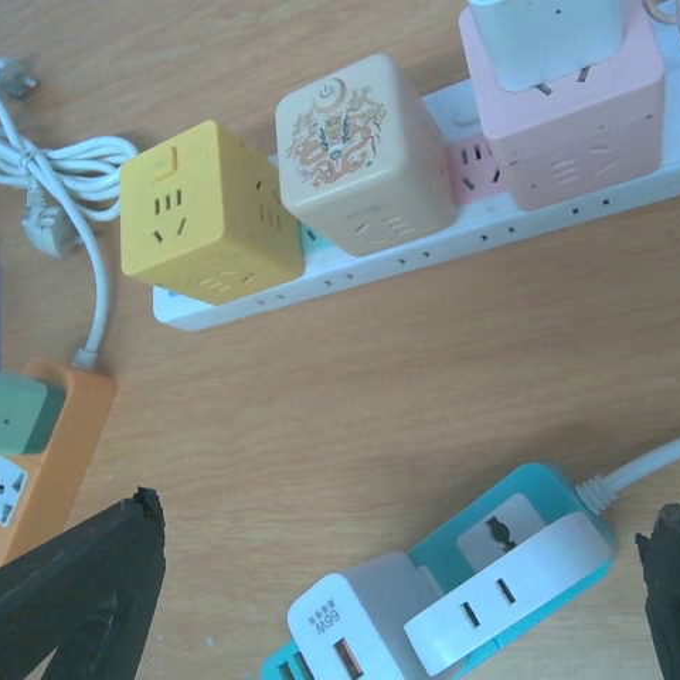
Question: How far are the fingers' ends from the yellow cube at pixel column 213, row 213?
[1] 3 inches
[2] 7 inches
Answer: [2] 7 inches

Question: Is the pink cube at pixel column 560, row 106 on the gripper's right or left side?
[1] right
[2] left
Answer: [1] right

Question: Give the straight-line distance between the cream cube at pixel column 361, row 156 and the tool tip.
[1] 4 inches
[2] 6 inches
Answer: [2] 6 inches

Question: How far into the scene is the pink cube at pixel column 560, row 106, counting from the camera?
[1] 7 inches
[2] 1 inch
[3] 2 inches
[4] 3 inches
Answer: [1] 7 inches

